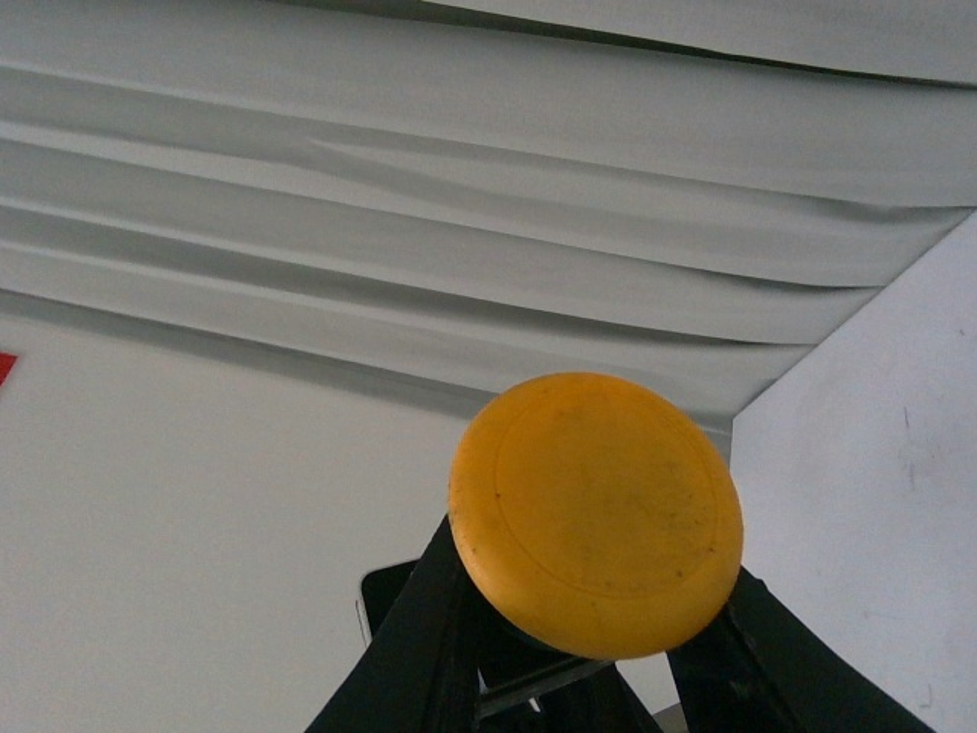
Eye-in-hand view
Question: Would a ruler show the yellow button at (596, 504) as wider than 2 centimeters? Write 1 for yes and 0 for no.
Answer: 1

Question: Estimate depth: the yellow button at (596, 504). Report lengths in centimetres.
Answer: As far as I can tell, the yellow button at (596, 504) is 7.1 centimeters from the camera.

